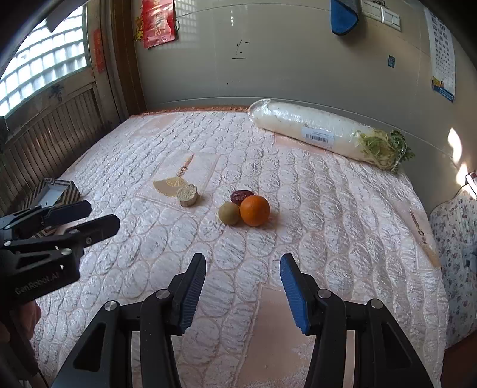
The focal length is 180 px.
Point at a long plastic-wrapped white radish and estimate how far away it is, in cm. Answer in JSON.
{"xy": [351, 139], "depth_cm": 24.8}
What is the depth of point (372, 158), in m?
0.249
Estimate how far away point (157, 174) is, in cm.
27.6
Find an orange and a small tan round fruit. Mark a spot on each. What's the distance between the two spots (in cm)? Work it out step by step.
Orange: at (254, 208), depth ~ 18.5 cm
Small tan round fruit: at (229, 212), depth ~ 19.3 cm
Gap in the image plane ~ 2.6 cm
Depth gap = 19.3 - 18.5 = 0.8 cm
Total distance = sqrt(gap in the image plane**2 + depth gap**2) = sqrt(2.6**2 + 0.8**2) = 2.7 cm
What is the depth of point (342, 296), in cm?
13.9
